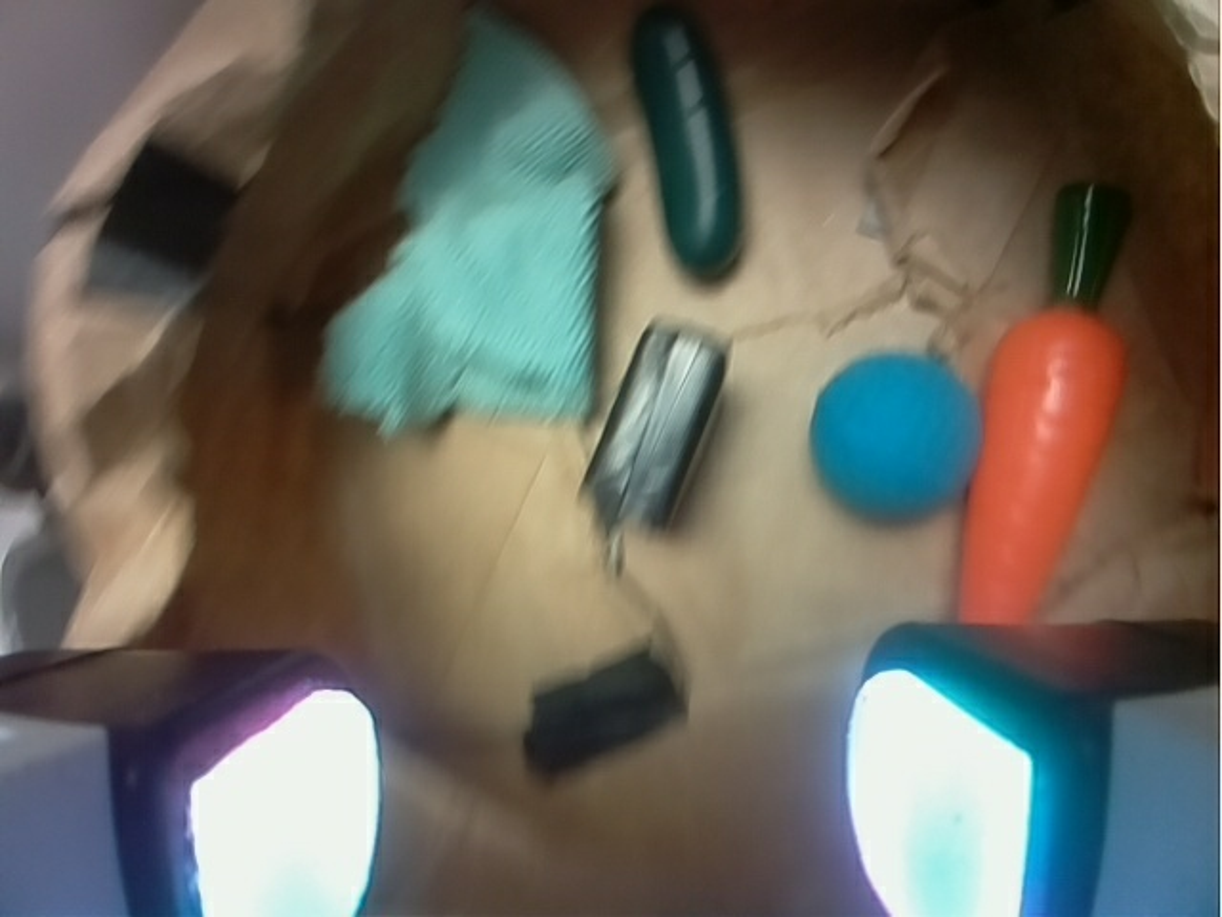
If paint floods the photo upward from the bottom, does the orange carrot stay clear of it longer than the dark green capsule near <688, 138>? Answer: No
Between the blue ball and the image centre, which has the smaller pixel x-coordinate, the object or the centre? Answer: The centre
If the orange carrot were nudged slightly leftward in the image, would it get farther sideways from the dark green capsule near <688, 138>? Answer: No
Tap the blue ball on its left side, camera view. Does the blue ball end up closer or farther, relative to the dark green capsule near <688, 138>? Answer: Farther
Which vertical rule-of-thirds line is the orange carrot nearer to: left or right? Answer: Right
